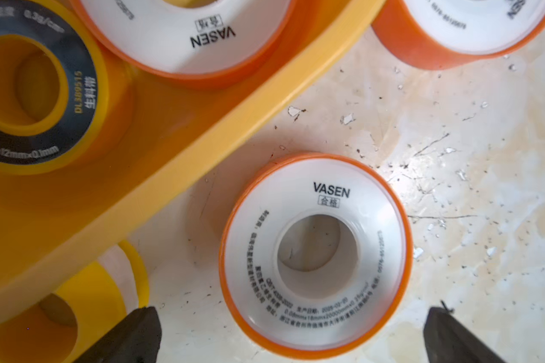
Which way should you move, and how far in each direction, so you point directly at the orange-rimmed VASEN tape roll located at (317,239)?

right 15 millimeters, up 4 millimeters

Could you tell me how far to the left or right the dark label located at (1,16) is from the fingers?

left 84 millimeters

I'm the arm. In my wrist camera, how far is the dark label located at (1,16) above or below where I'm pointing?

up 87 millimeters

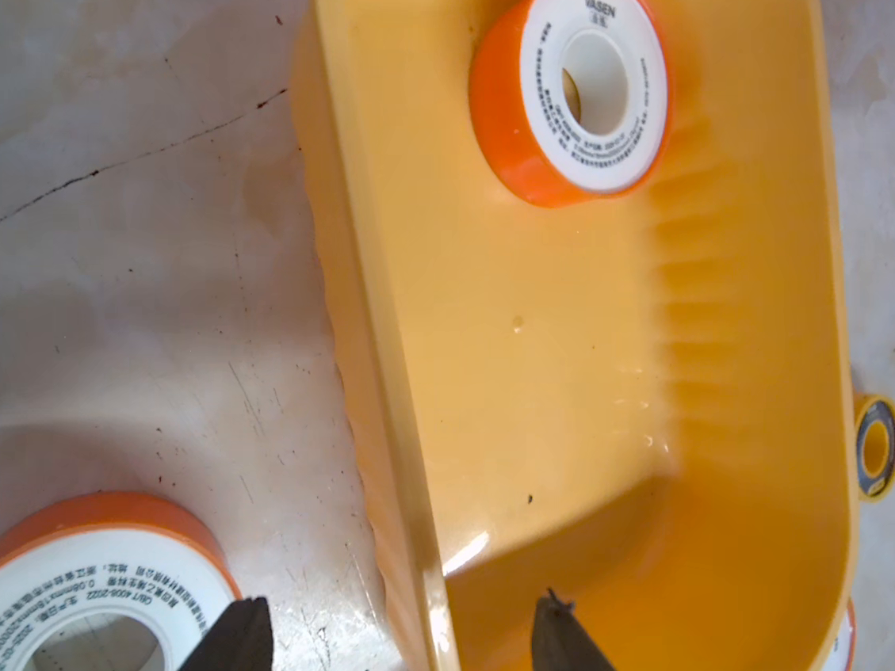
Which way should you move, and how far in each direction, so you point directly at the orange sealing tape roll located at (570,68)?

right 62 millimeters, up 82 millimeters

